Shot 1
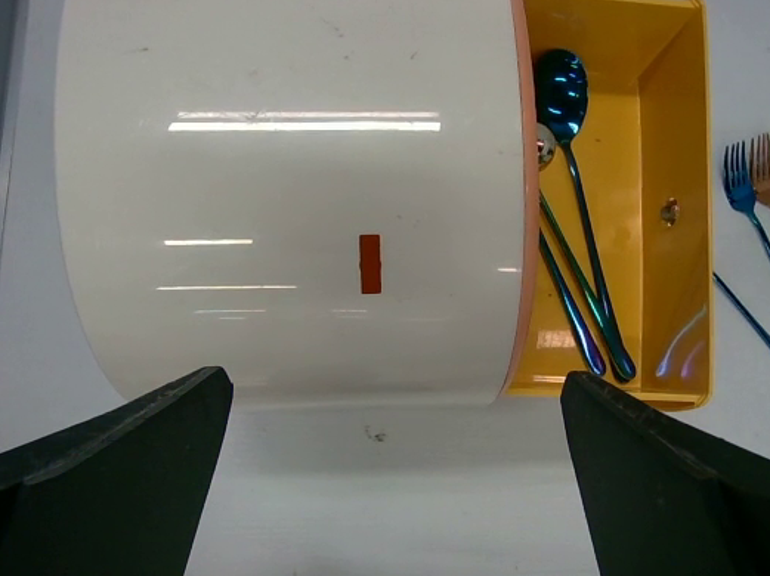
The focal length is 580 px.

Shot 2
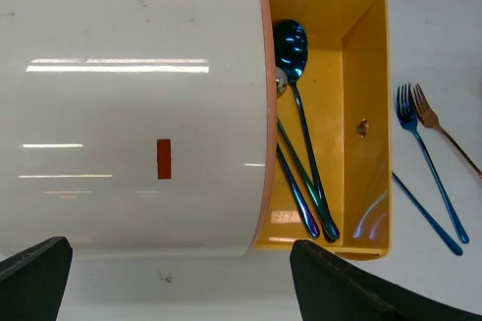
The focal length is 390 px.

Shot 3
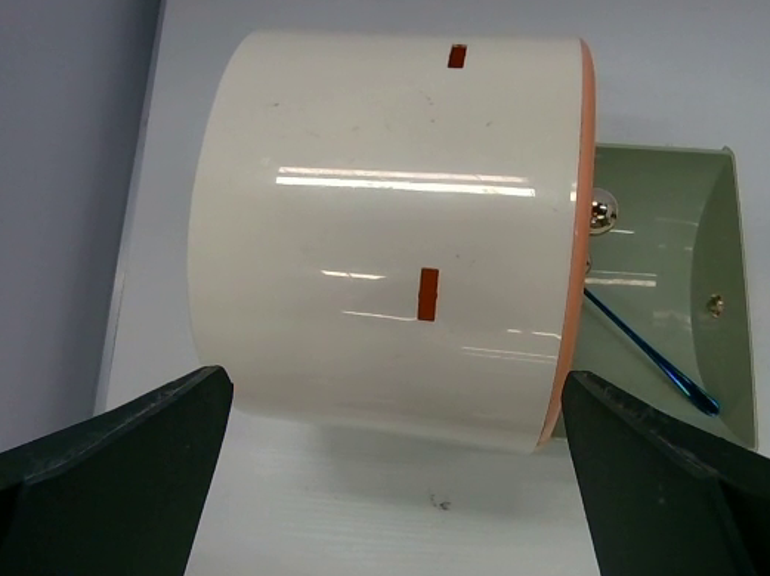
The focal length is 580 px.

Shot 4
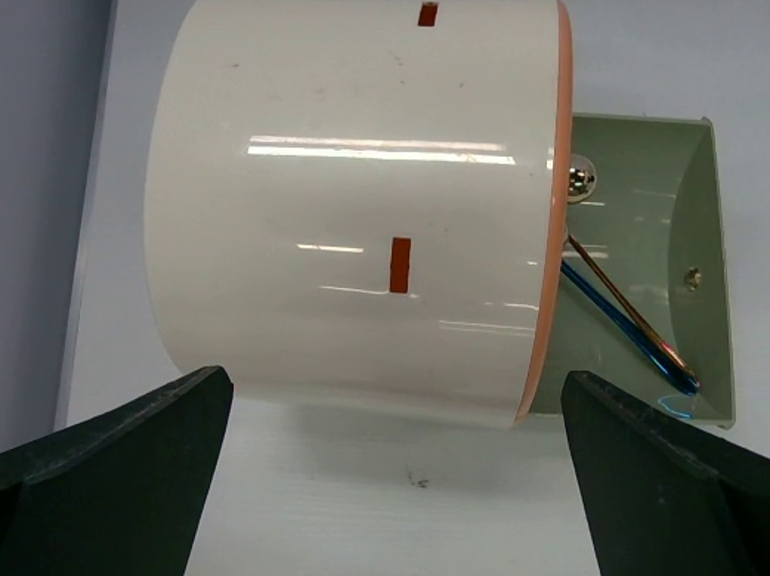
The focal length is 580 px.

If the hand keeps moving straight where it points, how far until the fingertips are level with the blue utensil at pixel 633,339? ~18.1 cm
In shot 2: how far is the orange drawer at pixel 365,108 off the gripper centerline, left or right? Right 15.3 cm
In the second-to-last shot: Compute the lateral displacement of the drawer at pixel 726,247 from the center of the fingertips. Right 22.8 cm
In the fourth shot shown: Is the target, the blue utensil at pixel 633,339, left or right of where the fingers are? Right
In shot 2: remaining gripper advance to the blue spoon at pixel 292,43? ~24.9 cm
